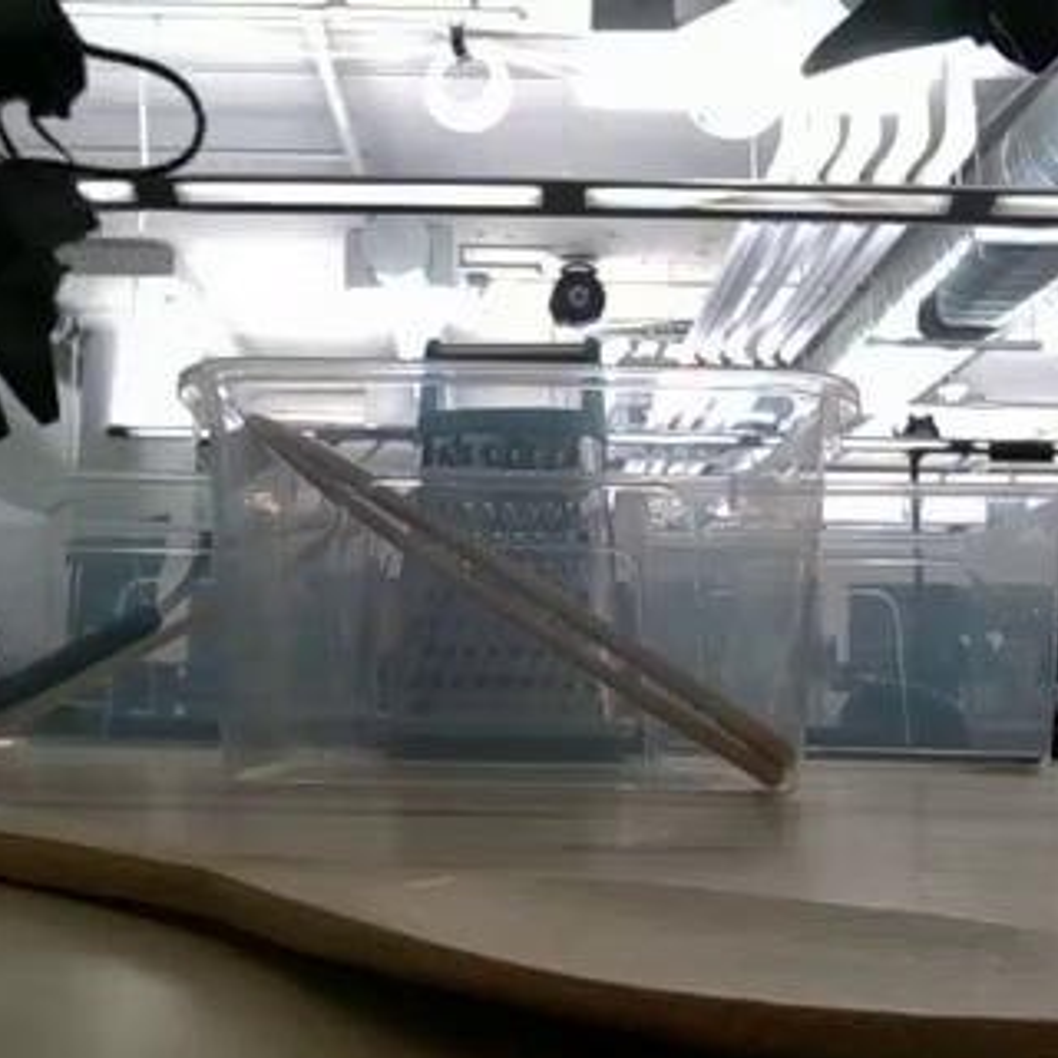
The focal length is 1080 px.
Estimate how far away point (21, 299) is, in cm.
53.2
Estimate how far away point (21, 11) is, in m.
0.538
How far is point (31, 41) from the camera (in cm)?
54.3
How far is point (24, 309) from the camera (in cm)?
53.3
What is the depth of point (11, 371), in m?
0.528
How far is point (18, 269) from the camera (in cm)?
50.9
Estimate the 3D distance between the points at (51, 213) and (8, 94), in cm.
11.9
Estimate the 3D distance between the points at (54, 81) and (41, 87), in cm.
0.8
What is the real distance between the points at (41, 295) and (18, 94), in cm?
11.6
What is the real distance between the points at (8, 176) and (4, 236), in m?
0.100
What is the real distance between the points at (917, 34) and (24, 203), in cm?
39.9
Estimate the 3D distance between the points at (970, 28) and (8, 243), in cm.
42.8
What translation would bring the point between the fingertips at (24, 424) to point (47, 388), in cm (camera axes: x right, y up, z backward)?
2.1, 1.5, 2.1
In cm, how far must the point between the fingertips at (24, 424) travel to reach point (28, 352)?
4.9
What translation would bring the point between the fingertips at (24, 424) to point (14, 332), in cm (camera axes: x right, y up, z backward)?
1.3, 3.9, 3.9
